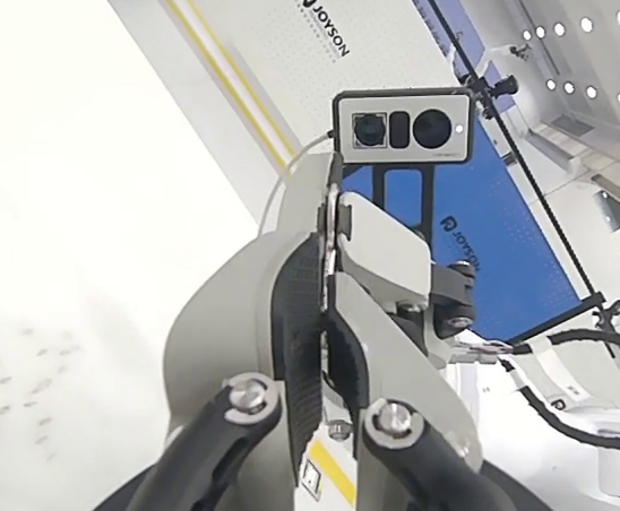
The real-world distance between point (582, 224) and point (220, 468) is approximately 727.8 cm.
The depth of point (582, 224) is 651.8 cm.
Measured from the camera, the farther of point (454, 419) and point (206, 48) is point (206, 48).
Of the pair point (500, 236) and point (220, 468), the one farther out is point (500, 236).
